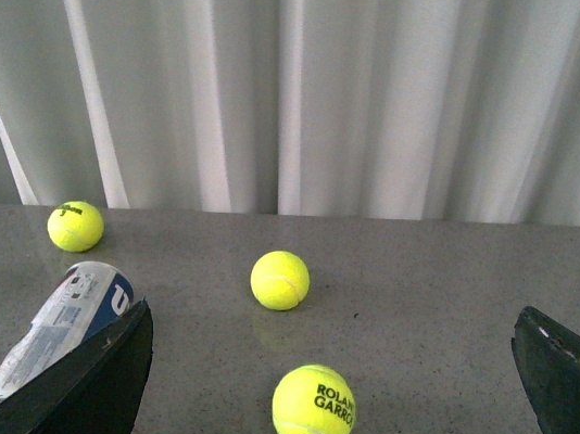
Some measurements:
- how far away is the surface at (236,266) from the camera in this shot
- 59cm.
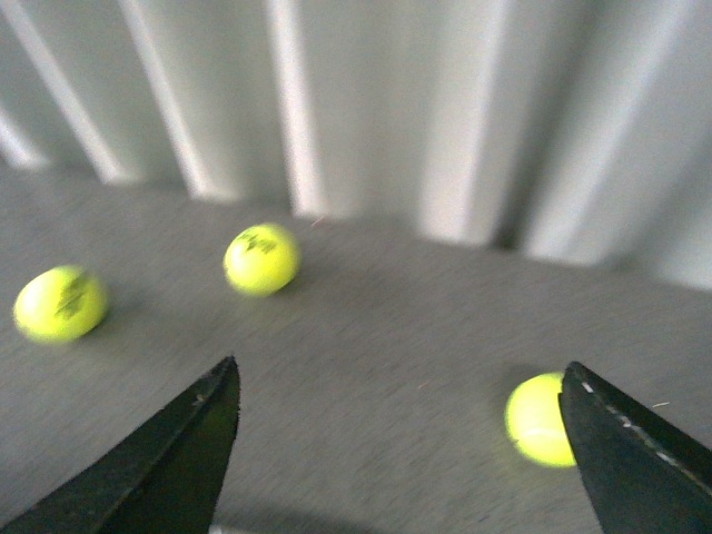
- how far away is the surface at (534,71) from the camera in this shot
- 38cm.
